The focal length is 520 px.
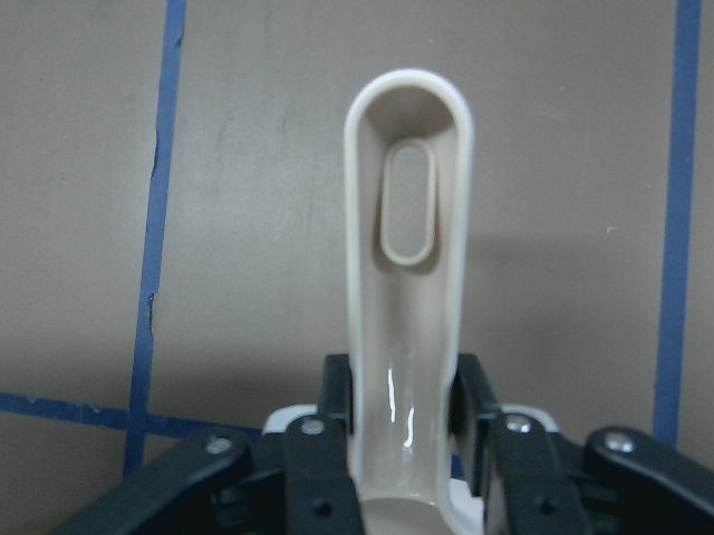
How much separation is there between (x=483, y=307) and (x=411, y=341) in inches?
2.95

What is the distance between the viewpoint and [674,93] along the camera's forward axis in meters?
0.225

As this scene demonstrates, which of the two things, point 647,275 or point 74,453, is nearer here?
point 647,275

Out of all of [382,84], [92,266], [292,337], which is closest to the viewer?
[382,84]

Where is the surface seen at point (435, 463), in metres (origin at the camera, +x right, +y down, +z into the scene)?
(0.023, 0.061, 0.158)

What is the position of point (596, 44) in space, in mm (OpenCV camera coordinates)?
(106, -100, 233)

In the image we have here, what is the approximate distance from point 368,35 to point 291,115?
0.177 ft

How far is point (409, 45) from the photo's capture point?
0.247m

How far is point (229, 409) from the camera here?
0.241 meters

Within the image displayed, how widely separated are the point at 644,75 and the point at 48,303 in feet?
1.004

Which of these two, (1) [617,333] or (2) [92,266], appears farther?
(2) [92,266]

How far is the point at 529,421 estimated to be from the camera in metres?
0.106

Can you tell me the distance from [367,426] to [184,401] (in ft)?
0.396

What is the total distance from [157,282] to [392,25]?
0.559 ft

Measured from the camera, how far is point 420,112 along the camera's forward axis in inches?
5.85

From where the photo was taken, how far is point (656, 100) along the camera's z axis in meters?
0.226

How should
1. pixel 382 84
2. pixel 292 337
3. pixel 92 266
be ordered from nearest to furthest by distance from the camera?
1. pixel 382 84
2. pixel 292 337
3. pixel 92 266

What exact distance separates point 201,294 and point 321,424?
0.161m

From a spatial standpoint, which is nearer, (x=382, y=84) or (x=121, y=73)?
(x=382, y=84)

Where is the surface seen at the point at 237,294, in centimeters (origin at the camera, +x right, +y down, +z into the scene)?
(-6.0, 1.4, 24.7)

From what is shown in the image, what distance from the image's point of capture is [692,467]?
94 millimetres

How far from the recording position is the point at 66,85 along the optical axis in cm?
27.8

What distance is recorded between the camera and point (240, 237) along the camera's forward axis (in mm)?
250
